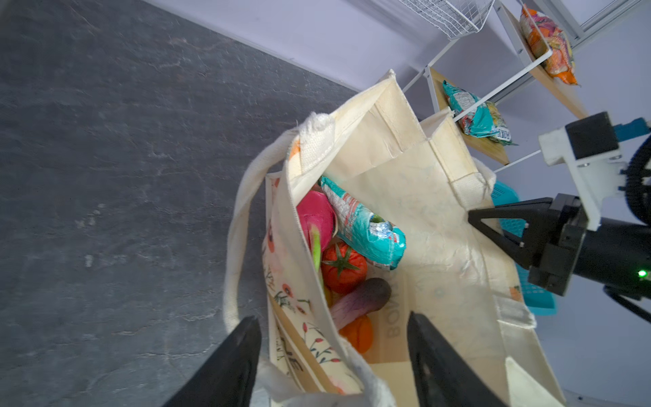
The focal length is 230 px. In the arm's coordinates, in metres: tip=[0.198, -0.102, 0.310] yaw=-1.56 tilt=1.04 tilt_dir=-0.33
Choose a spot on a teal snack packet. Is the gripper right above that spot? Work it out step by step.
Teal snack packet: at (371, 235)
Where the gripper would land: (223, 330)
Gap right in the image ≈ 0.139 m
Gap up in the image ≈ 0.104 m
Image right, in the arm's axes = (cos(yaw), sin(yaw)) = (cos(-1.56), sin(-1.56)) = (0.011, -1.000)
Image up, in the arm's axes = (-sin(yaw), cos(yaw)) = (1.000, 0.011)
Move = gap right × image right + gap up × image up = 0.139 × (0.011, -1.000) + 0.104 × (1.000, 0.011) = (0.106, -0.138) m
New position = tip + move = (0.198, -0.102) + (0.106, -0.138) = (0.304, -0.240) m
Distance to move = √(0.106² + (-0.138)²) = 0.174 m
Lined up (within 0.02 m)? 0.174 ≥ 0.02, so no
